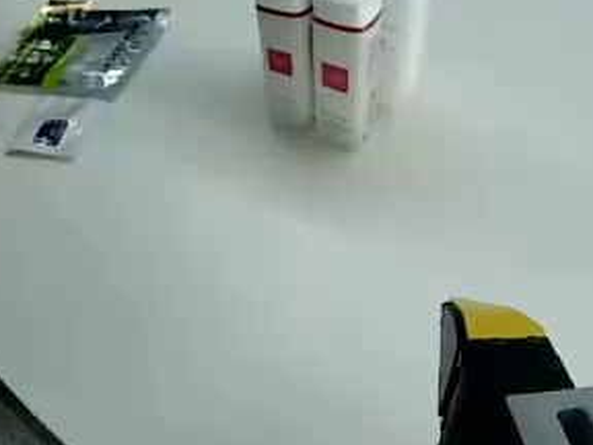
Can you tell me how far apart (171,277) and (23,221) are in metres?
0.104

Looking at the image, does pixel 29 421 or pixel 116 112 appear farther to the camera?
pixel 116 112

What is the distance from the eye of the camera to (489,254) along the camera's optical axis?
0.690 ft

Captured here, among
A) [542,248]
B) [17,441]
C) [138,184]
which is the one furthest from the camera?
[138,184]

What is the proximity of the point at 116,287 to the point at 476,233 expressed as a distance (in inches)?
7.27

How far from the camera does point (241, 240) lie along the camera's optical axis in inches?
8.65

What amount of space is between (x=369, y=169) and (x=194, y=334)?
127 mm

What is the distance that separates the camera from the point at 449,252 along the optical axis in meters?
0.212

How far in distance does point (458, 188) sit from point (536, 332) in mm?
152

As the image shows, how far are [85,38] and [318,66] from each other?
246 millimetres

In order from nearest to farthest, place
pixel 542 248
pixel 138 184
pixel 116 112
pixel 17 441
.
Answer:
1. pixel 17 441
2. pixel 542 248
3. pixel 138 184
4. pixel 116 112

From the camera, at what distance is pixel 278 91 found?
234mm

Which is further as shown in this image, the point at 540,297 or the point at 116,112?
the point at 116,112

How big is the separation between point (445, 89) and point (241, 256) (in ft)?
0.581

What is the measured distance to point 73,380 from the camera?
0.176m

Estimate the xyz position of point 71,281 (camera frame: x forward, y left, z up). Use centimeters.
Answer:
(20.5, 11.4, -3.5)

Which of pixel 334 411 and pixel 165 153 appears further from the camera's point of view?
pixel 165 153

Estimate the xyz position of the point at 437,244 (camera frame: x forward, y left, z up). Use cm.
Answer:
(21.5, -7.2, -1.4)

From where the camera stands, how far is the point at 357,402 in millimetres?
175

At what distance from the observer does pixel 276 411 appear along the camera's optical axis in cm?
17.3

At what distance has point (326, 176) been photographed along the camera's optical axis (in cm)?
24.1

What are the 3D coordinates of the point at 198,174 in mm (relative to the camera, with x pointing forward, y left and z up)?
(244, 56, 27)

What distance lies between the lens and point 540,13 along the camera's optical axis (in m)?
0.331
